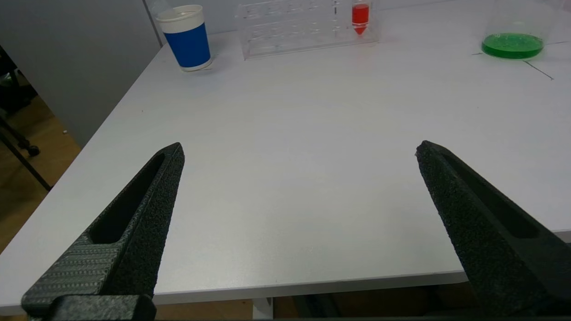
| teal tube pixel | teal tube not visible |
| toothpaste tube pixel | not in view |
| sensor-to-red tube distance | 50 cm |
